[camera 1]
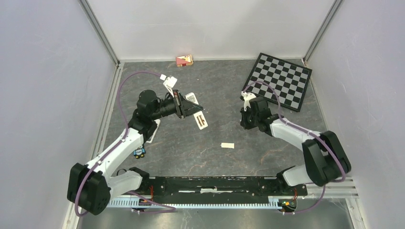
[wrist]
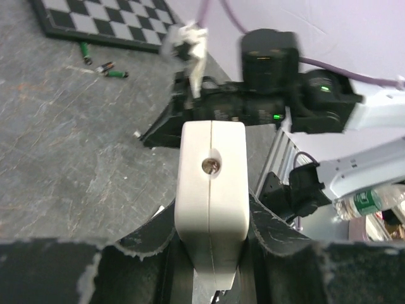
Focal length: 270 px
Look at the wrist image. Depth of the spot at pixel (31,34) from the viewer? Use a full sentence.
The depth at the spot at pixel (31,34) is 41.7 cm.
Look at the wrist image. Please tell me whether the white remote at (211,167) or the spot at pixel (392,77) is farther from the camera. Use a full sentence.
Between the white remote at (211,167) and the spot at pixel (392,77), the object deeper in the scene is the spot at pixel (392,77).
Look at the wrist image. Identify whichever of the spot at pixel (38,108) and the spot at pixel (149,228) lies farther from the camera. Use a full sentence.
Ranking the spot at pixel (38,108) and the spot at pixel (149,228) by depth, the farther comes out as the spot at pixel (38,108).
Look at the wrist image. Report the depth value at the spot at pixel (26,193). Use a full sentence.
Looking through the camera, the spot at pixel (26,193) is about 32.3 cm away.
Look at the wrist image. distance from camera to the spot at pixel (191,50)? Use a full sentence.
The spot at pixel (191,50) appears at a camera distance of 30.1 cm.
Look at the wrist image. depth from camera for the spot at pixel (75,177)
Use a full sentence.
In camera coordinates, the spot at pixel (75,177) has a depth of 36.7 cm.
